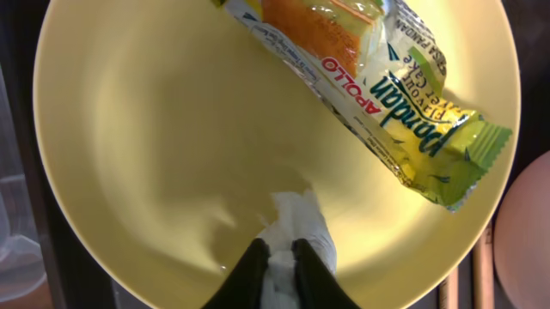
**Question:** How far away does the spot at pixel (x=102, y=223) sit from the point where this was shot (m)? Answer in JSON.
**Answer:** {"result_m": 0.106}

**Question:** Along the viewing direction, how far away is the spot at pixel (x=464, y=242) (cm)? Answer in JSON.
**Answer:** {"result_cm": 11.7}

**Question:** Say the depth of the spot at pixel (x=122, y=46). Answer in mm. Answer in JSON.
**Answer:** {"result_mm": 112}

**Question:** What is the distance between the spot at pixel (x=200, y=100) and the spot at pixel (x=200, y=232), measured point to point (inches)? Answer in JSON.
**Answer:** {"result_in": 2.3}

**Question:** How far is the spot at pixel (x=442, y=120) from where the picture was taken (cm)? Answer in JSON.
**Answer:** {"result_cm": 11.4}

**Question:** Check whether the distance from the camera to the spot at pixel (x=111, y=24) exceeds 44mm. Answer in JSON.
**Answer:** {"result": true}

